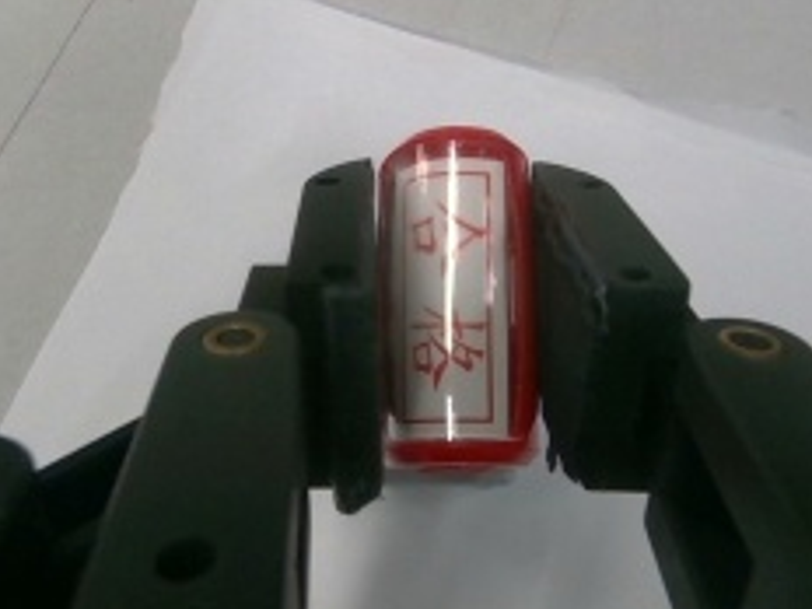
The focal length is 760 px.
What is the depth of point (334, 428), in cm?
8.9
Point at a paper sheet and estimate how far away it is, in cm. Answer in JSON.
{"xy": [722, 281], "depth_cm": 14.1}
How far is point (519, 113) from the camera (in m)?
0.150
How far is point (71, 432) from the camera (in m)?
0.136
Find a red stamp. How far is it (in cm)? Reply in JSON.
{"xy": [456, 302], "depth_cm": 10.4}
